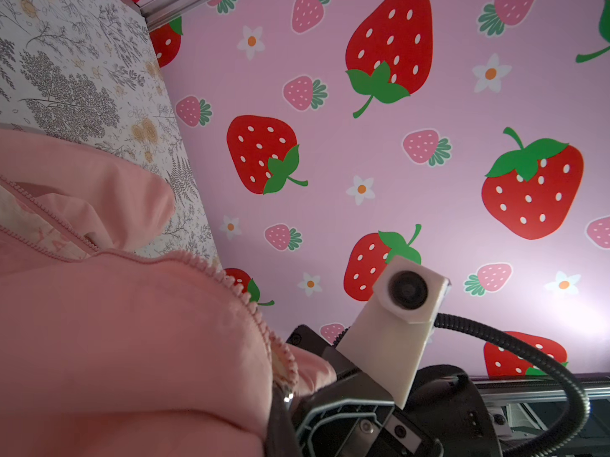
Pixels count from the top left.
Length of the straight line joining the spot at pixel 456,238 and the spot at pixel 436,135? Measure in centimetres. 21.6 cm
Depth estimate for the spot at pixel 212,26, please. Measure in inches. 24.7 in
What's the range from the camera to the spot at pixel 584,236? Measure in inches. 25.9 in
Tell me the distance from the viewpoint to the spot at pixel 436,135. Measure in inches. 25.1 in
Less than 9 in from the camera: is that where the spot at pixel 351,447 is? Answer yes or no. yes
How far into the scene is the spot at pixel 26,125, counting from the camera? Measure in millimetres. 274 mm
